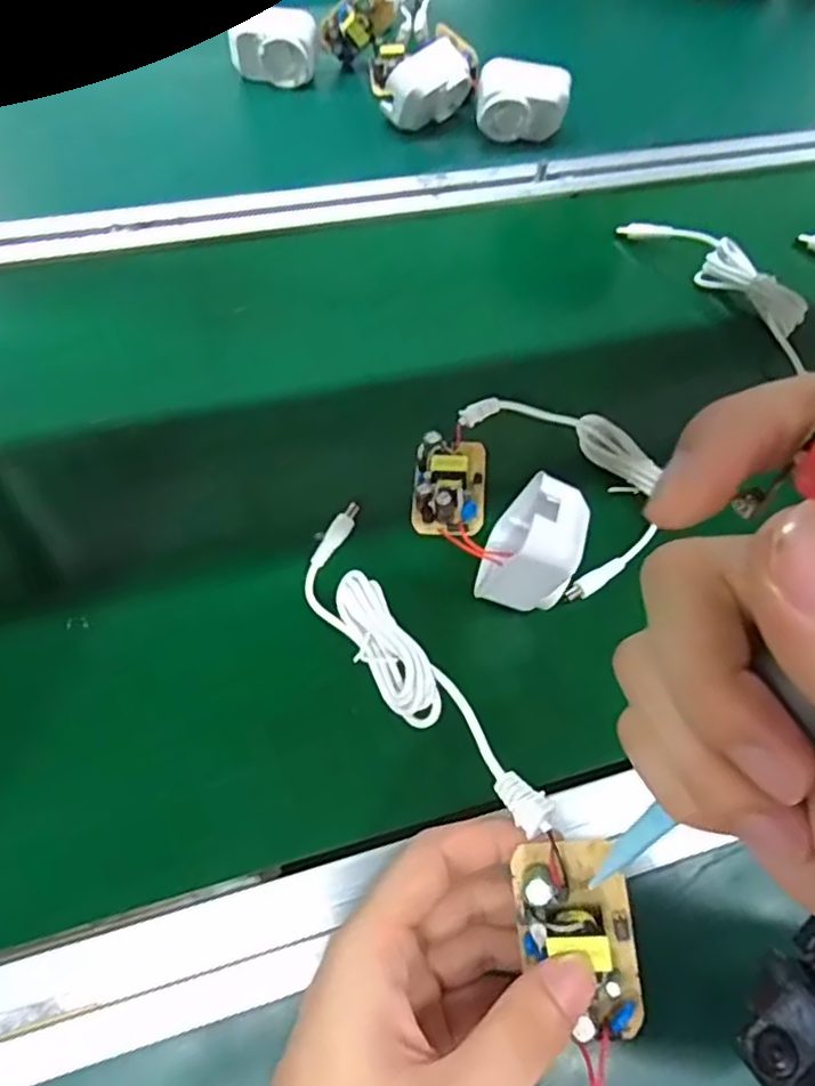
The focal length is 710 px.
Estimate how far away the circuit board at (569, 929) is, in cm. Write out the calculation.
Edges: (562, 840), (591, 1043)
Real size ≈ 6.7 cm
Size in pixels = √((591 − 562)² + (1043 − 840)²) = 205 px
Depth = focal length × real size / size in pixels = 710 × 6.7 / 205 = 23.2 cm
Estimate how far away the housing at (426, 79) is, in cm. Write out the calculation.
Edges: (387, 120), (464, 55)
Real size ≈ 8.0 cm
Size in pixels = √((464 − 387)² + (120 − 55)²) = 101 px
Depth = focal length × real size / size in pixels = 710 × 8.0 / 101 = 56.2 cm
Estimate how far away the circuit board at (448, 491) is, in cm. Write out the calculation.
Edges: (434, 431), (434, 537)
Real size ≈ 5.6 cm
Size in pixels = 537 − 431 = 106 px
Depth = focal length × real size / size in pixels = 710 × 5.6 / 106 = 37.5 cm
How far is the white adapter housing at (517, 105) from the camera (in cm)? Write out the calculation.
Edges: (475, 100), (570, 100)
Real size ≈ 7.4 cm
Size in pixels = 570 − 475 = 95 px
Depth = focal length × real size / size in pixels = 710 × 7.4 / 95 = 55.3 cm
